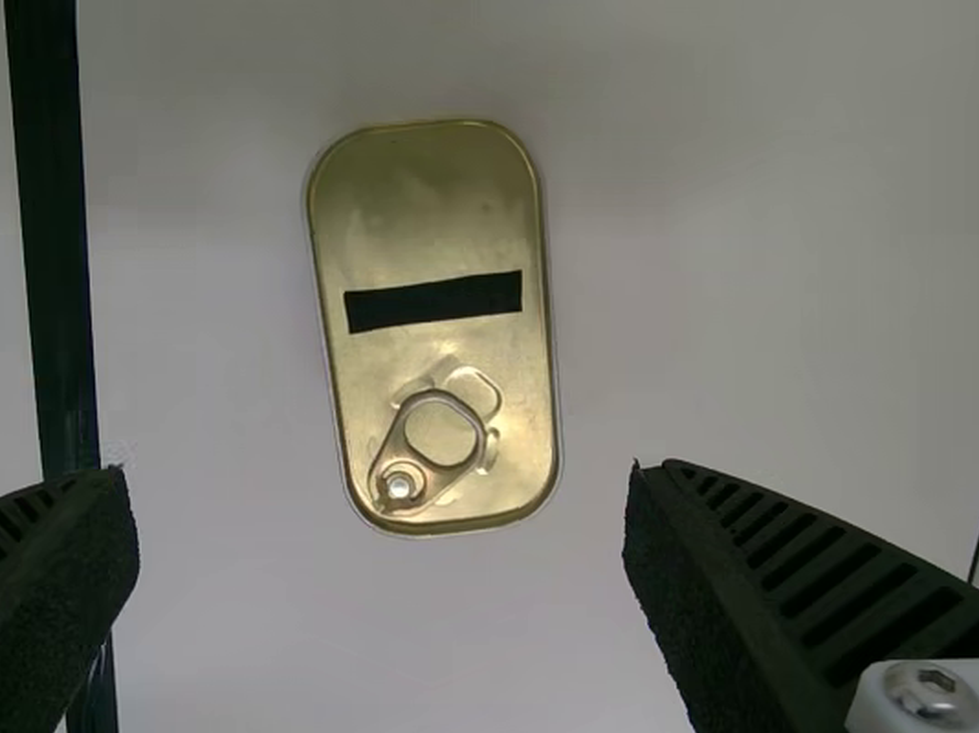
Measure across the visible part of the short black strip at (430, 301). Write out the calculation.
True span ~ 4.3 cm
Endpoints: (347, 312), (522, 290)
Apparent span = sqrt((522 - 347)**2 + (312 - 290)**2) = 176 px
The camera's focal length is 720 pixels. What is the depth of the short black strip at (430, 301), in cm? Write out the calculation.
Distance from the camera = focal length * true span / apparent span = 720 * 4.3 / 176 = 17.6 cm
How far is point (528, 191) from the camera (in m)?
0.168
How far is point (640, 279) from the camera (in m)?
0.221
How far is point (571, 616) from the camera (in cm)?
25.0
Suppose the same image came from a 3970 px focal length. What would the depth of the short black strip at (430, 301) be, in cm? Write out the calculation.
Distance from the camera = focal length * true span / apparent span = 3970 * 4.3 / 176 = 97.0 cm
